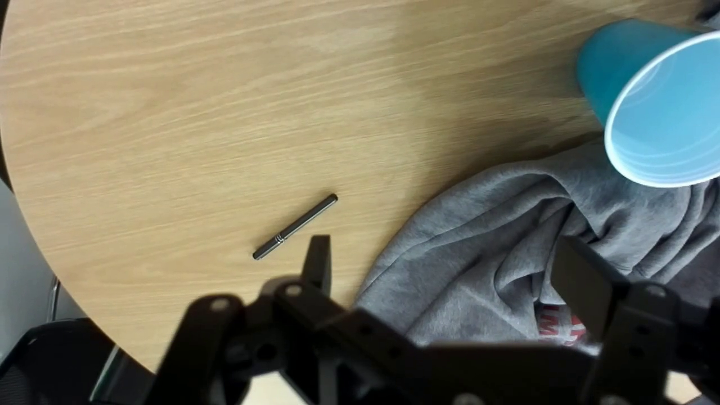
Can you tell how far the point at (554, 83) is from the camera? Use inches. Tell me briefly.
Looks like 13.7 inches.
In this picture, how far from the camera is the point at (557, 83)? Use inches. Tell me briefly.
The depth is 13.7 inches.
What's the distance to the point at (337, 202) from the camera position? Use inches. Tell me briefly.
I'd say 17.3 inches.
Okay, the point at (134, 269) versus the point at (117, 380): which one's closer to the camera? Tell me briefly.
Should be the point at (134, 269).
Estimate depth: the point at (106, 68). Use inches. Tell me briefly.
14.9 inches or so.
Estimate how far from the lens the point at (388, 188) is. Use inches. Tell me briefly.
About 16.7 inches.
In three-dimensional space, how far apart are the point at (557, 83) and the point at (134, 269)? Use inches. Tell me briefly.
About 20.7 inches apart.
